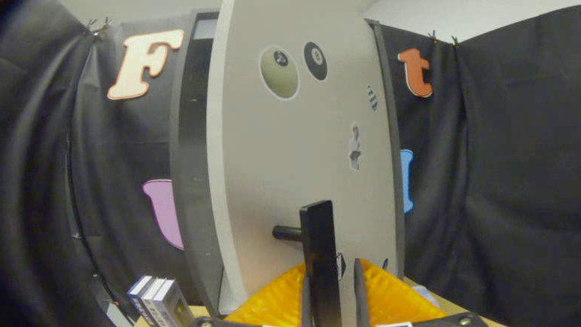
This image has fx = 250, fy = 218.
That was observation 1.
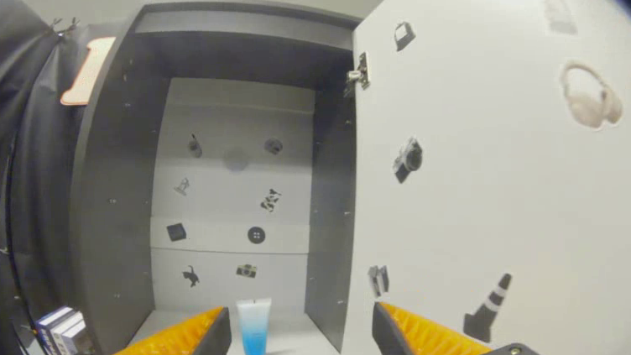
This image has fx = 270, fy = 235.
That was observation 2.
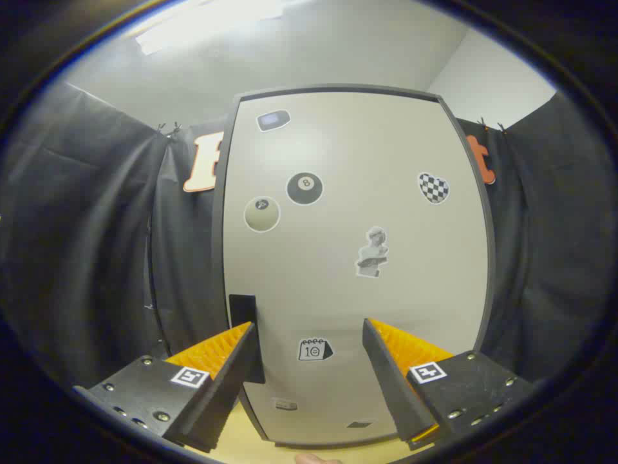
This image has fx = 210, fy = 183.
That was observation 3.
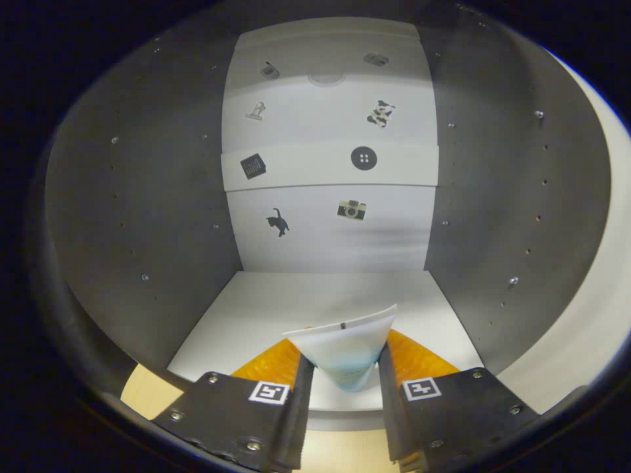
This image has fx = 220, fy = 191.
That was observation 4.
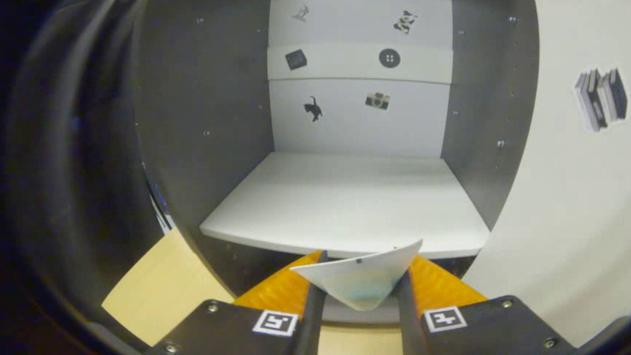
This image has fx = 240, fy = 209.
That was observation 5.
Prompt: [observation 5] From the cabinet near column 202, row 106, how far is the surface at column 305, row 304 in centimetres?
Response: 28.0 centimetres.

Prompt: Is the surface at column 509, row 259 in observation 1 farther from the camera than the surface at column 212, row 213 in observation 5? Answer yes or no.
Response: Yes.

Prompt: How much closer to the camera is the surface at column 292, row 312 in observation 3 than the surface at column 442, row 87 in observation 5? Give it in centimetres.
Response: 16.3 centimetres.

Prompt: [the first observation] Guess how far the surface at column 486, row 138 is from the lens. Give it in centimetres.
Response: 93.3 centimetres.

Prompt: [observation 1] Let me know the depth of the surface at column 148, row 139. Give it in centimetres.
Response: 73.8 centimetres.

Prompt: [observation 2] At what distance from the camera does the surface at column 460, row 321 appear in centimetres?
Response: 16.0 centimetres.

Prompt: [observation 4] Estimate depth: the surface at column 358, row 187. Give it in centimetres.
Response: 32.4 centimetres.

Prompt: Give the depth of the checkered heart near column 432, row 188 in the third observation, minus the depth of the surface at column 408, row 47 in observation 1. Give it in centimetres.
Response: -77.5 centimetres.

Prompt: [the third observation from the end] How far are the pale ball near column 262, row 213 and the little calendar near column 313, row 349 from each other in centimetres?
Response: 18.7 centimetres.

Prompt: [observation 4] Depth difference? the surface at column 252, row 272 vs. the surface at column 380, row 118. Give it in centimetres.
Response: 11.1 centimetres.

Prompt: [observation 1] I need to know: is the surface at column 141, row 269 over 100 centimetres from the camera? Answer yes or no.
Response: No.

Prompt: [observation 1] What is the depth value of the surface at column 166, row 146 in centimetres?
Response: 75.4 centimetres.

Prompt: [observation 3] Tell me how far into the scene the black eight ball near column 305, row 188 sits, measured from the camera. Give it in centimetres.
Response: 23.7 centimetres.

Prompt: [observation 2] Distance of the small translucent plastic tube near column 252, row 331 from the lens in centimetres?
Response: 32.9 centimetres.

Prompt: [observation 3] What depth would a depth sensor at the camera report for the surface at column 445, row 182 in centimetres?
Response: 22.5 centimetres.

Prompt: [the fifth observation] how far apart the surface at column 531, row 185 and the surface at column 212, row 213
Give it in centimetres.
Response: 35.7 centimetres.

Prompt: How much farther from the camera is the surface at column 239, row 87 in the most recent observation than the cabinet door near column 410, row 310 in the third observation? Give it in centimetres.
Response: 14.6 centimetres.

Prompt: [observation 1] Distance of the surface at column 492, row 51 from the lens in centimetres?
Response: 82.6 centimetres.

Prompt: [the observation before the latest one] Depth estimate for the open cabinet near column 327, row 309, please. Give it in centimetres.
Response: 28.0 centimetres.

